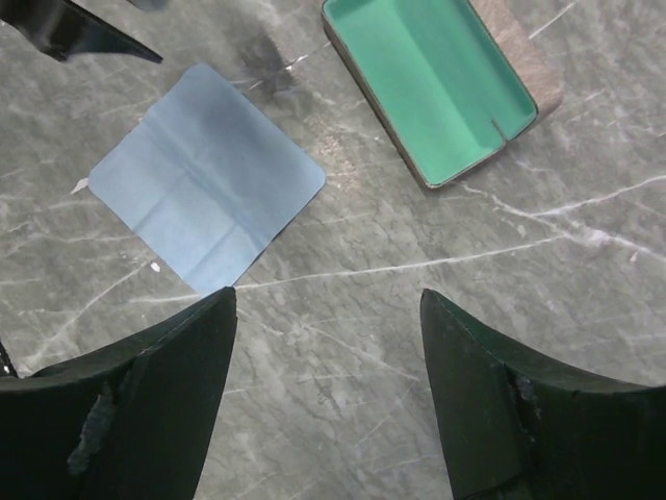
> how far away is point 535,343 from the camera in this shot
Approximately 0.299 m
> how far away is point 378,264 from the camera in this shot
Approximately 0.306 m
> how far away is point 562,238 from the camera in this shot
Approximately 0.302 m
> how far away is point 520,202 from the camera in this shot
Approximately 0.304 m
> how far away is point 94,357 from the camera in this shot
Approximately 0.085 m
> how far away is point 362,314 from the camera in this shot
Approximately 0.304 m
